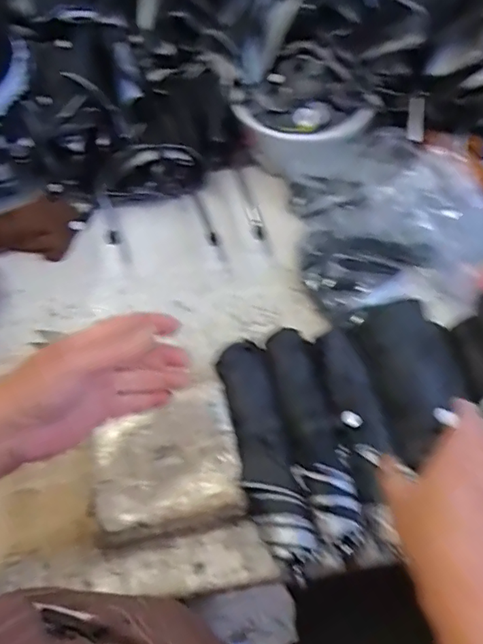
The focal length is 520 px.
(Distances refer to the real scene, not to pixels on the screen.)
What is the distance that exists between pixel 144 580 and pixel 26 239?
0.448m

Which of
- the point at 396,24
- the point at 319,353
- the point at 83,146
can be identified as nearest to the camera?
the point at 319,353

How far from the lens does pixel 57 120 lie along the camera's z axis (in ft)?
2.162

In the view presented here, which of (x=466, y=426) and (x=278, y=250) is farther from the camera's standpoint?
(x=278, y=250)

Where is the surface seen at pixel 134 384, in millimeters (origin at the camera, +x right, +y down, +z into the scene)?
(-87, 51, 420)

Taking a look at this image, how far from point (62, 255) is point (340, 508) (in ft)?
1.538

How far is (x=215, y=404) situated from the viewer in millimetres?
497

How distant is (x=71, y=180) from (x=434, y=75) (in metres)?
0.493

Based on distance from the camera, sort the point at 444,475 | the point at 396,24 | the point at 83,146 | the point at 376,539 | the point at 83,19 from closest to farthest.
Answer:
the point at 444,475, the point at 376,539, the point at 396,24, the point at 83,146, the point at 83,19

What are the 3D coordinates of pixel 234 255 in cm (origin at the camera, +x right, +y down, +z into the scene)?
(-0.9, -8.5, 66.0)

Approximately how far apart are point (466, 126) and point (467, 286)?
0.214 metres

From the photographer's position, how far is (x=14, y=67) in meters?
0.625

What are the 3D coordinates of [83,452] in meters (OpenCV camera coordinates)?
(-0.159, 0.131, 0.520)

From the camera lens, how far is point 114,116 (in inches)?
25.91

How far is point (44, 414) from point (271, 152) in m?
0.494

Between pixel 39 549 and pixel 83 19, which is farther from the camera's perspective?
pixel 83 19

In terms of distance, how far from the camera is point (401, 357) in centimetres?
37.4

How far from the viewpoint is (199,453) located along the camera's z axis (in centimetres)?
46.6

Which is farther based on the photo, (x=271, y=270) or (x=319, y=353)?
(x=271, y=270)

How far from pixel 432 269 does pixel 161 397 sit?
1.148 feet

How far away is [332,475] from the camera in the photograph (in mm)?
450

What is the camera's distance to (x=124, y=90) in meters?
0.682

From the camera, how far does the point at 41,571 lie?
0.464m
